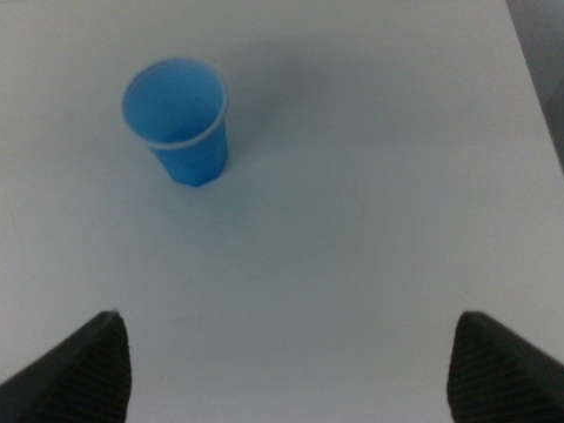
Prompt: Quick one: depth of the cup in m? Reply in plain English.
Response: The camera is 0.382 m from the cup.

